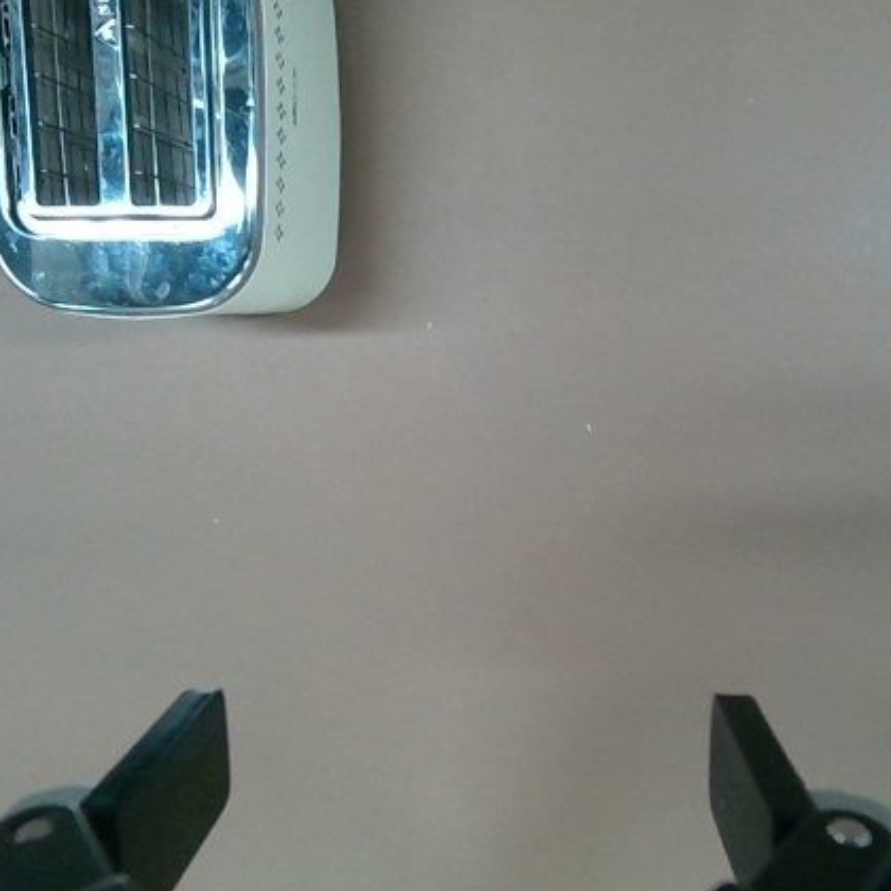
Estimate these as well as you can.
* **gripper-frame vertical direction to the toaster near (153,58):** up
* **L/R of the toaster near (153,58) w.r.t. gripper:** left
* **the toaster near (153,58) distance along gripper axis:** 0.311 m
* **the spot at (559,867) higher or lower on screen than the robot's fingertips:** lower
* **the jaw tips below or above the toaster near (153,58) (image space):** below
